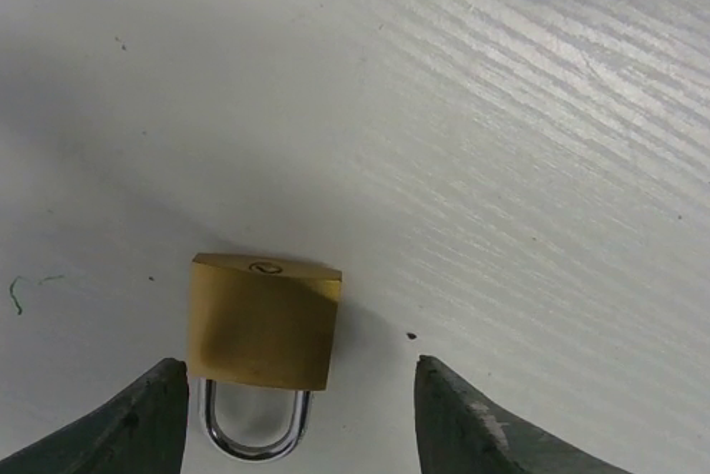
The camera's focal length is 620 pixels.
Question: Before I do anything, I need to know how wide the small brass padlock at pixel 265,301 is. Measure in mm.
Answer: Something like 35 mm.

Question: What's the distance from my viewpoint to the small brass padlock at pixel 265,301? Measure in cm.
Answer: About 14.8 cm from the camera.

